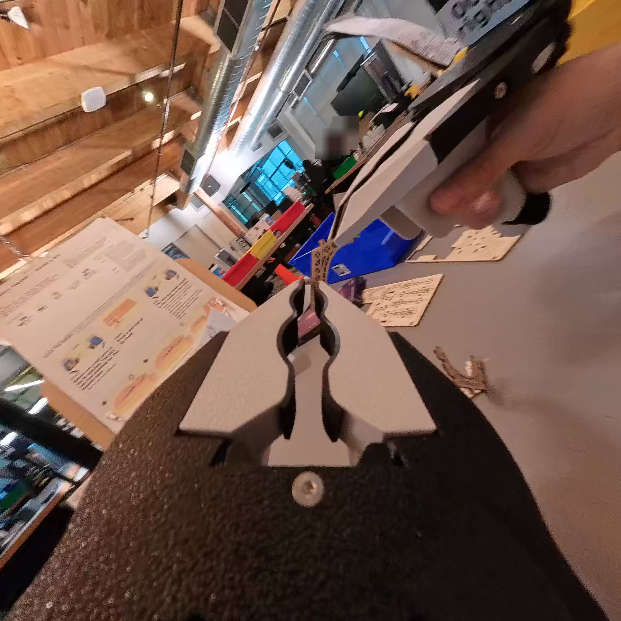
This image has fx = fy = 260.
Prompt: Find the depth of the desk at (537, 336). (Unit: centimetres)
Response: Its depth is about 21 centimetres.

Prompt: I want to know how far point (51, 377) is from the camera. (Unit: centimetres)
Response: Estimated at 44 centimetres.

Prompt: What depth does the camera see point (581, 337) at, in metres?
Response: Depth: 0.19 metres.

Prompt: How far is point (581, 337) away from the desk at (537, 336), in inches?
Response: Close to 1 inch.

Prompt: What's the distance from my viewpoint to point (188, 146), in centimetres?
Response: It's about 482 centimetres away.

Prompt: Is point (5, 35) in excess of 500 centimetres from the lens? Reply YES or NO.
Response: NO.

